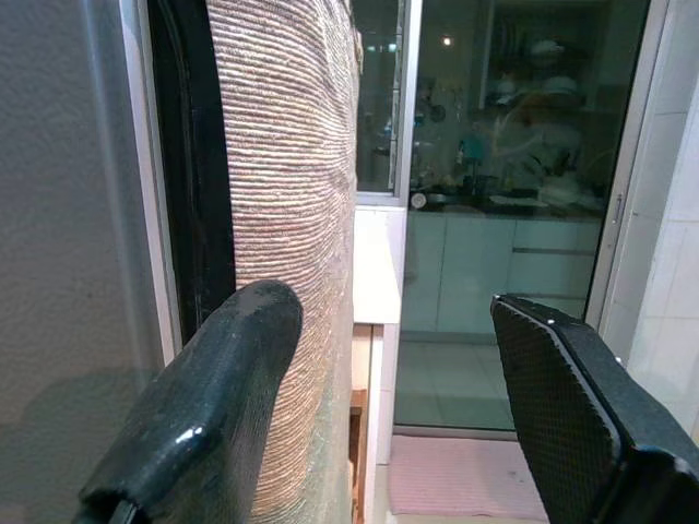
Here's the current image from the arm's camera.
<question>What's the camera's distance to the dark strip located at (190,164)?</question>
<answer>around 10.1 cm</answer>
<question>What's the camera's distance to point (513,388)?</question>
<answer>around 9.1 cm</answer>
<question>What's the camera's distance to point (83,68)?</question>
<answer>around 9.4 cm</answer>
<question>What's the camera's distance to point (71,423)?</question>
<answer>around 12.9 cm</answer>
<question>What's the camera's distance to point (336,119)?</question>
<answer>around 13.2 cm</answer>
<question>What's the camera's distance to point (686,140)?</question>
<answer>around 100.2 cm</answer>
